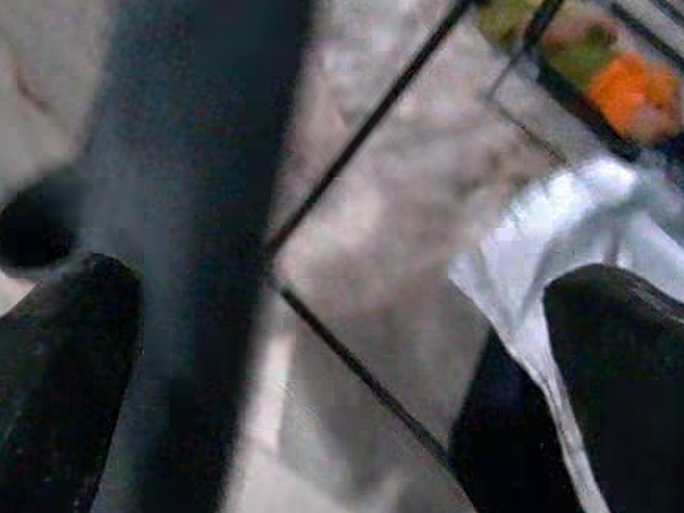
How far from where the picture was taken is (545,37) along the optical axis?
3.503ft

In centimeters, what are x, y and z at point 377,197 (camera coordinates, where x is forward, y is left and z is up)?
(91.3, -4.9, 8.4)

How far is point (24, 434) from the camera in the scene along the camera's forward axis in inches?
2.37

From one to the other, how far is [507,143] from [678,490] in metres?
1.010

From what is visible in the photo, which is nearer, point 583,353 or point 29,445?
point 29,445

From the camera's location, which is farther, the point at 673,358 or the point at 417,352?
the point at 417,352

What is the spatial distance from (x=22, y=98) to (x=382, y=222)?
0.531m

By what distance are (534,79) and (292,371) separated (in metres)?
0.675

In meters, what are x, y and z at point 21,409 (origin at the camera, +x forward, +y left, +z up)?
(0.061, 0.031, -0.015)

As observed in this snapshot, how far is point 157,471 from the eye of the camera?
0.303ft

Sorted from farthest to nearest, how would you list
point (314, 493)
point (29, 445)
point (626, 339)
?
point (314, 493)
point (626, 339)
point (29, 445)

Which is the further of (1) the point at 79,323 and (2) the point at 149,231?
(2) the point at 149,231

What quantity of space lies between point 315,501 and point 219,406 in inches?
27.20

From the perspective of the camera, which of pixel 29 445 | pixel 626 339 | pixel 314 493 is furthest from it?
pixel 314 493

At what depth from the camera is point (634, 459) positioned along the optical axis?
8.1cm

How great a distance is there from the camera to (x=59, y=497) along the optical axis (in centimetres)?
6.7

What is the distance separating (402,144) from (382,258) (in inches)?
7.69

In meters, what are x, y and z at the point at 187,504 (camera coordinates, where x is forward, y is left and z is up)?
(0.093, 0.023, -0.036)

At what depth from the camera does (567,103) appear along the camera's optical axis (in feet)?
3.641

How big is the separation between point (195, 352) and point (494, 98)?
3.435 feet

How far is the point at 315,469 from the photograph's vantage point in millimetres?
741

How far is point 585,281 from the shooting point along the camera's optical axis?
96 mm

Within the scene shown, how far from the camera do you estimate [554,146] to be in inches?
42.90
